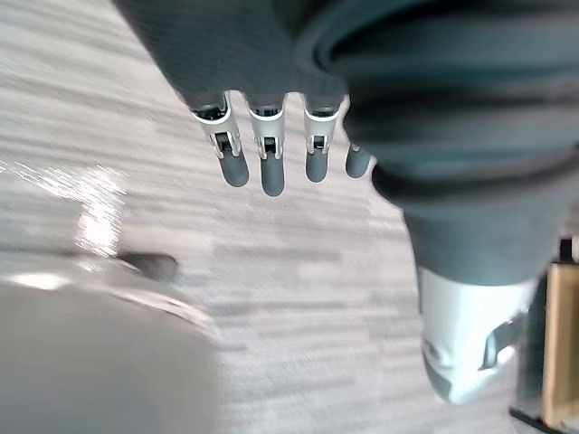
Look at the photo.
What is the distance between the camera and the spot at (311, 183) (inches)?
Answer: approx. 24.5 in
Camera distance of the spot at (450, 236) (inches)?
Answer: approx. 2.1 in
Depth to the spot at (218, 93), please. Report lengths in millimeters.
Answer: approx. 88 mm
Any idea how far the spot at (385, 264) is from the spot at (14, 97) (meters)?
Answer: approx. 0.799 m
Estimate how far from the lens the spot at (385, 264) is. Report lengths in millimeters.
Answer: approx. 709 mm
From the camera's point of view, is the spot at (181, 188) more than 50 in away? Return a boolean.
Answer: false
